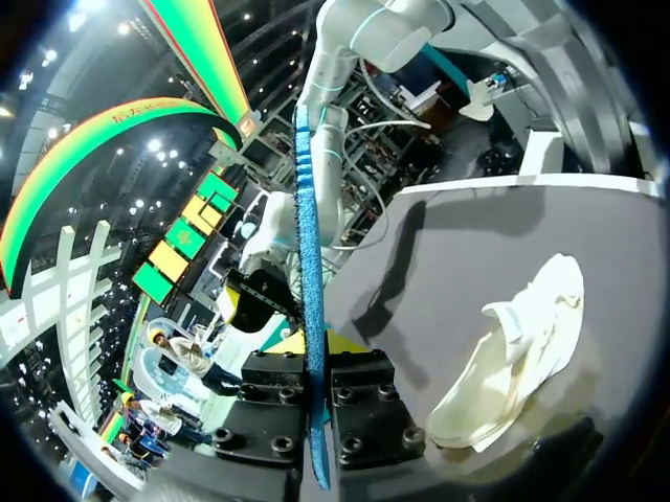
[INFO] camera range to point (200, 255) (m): 5.930
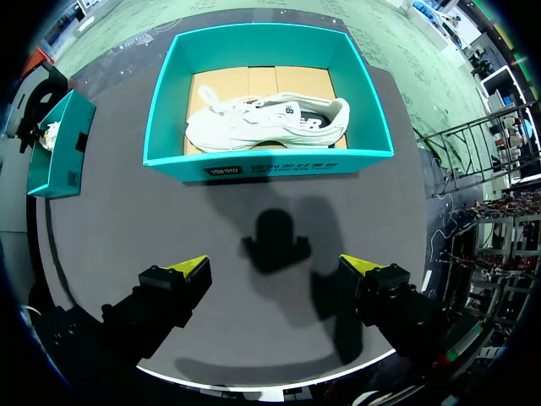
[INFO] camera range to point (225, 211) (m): 0.335
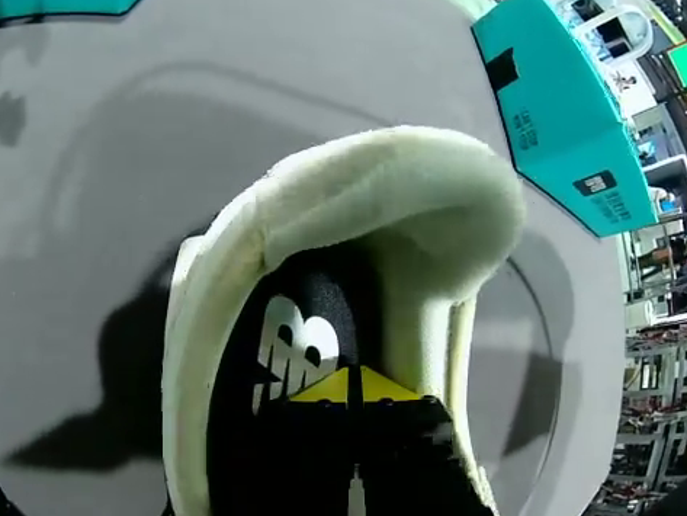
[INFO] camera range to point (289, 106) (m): 0.175
